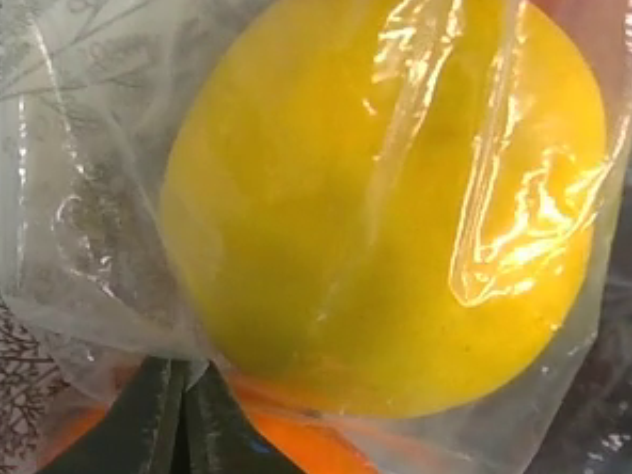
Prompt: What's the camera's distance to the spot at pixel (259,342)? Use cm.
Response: Roughly 13.3 centimeters.

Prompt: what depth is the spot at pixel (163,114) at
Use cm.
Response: The camera is 15.7 centimeters from the spot at pixel (163,114).

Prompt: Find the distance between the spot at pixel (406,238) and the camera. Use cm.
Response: Around 12.7 centimeters.

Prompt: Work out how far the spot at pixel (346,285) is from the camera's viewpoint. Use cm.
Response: Estimated at 12.7 centimeters.

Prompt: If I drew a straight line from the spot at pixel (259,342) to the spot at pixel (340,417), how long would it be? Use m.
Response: About 0.020 meters, straight-line.

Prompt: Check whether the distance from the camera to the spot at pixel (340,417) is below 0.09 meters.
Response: No

